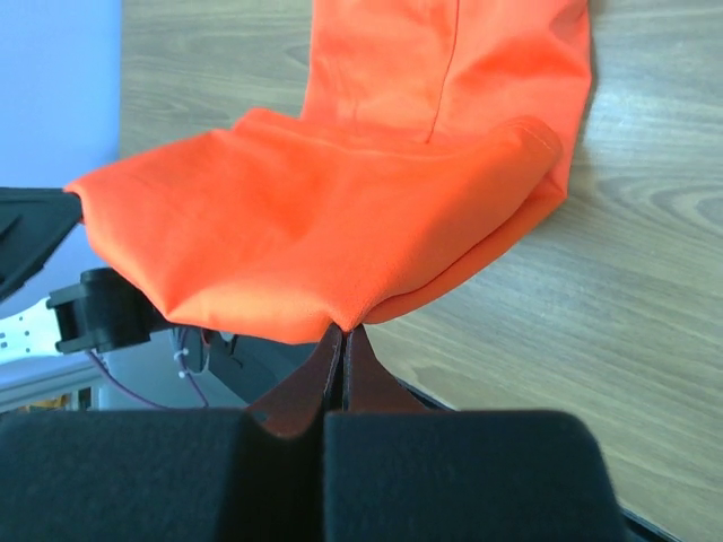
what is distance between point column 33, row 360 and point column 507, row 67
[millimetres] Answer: About 839 mm.
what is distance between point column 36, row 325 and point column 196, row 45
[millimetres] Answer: About 347 mm.
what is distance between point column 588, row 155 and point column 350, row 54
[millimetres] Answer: About 198 mm.
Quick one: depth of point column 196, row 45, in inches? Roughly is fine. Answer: About 20 in.
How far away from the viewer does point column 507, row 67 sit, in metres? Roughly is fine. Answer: About 0.27 m.
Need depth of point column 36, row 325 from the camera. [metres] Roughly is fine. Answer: About 0.45 m.
